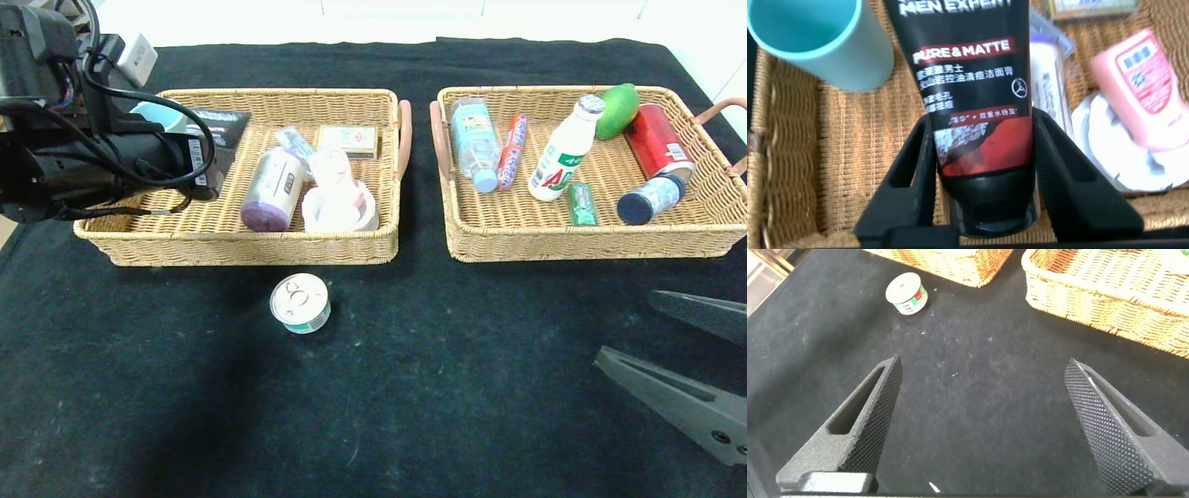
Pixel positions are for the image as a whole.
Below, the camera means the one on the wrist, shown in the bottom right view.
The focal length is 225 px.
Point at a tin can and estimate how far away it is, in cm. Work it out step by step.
Pixel: (906, 292)
Endpoints: (897, 276), (915, 313)
Size in the image = sqrt((915 - 897)^2 + (313 - 276)^2) = 41 px
Physical size ≈ 7.2 cm
Depth = focal length * physical size / size in the image = 225 * 7.2 / 41 = 39.5 cm
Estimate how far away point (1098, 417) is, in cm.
9.1
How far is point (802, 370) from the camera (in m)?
0.440
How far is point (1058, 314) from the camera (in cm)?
30.3
